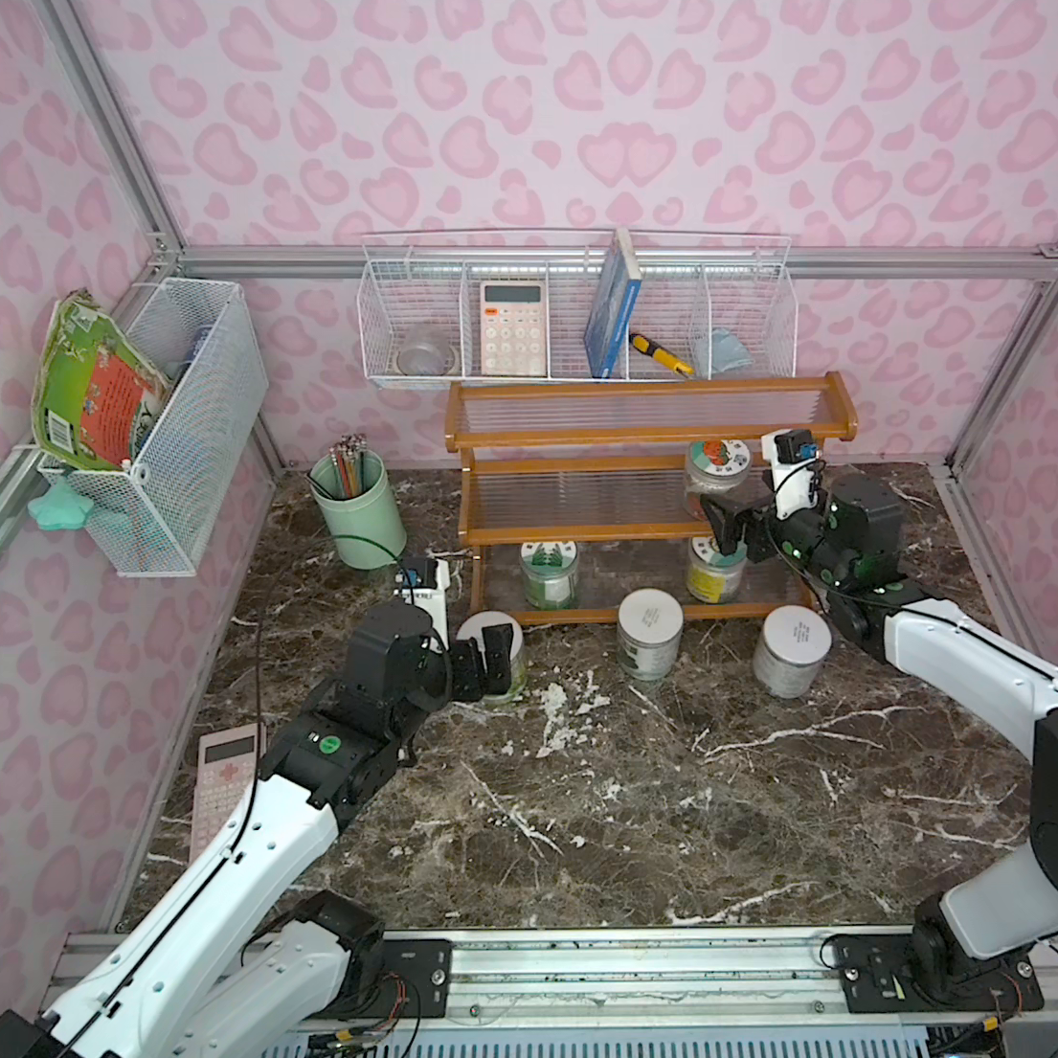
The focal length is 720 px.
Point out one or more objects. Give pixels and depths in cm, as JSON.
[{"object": "mint star hook", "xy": [62, 508], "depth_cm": 63.7}, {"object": "blue book", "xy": [609, 316], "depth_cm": 90.5}, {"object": "white mesh side basket", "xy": [151, 515], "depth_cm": 74.0}, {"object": "bottom left green-lid jar", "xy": [549, 568], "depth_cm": 97.2}, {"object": "green snack packet", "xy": [97, 390], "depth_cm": 75.2}, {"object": "glass bowl in basket", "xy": [416, 358], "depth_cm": 98.0}]
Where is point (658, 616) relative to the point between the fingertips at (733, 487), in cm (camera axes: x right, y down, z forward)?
-8.7, 16.3, 5.0
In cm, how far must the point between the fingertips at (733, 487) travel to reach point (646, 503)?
26.9
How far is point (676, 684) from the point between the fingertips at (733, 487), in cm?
28.5
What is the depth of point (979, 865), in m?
0.823
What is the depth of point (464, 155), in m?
0.891
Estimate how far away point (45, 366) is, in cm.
67.9
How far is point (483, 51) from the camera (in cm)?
80.6
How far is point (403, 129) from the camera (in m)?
0.869
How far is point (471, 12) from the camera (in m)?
0.780
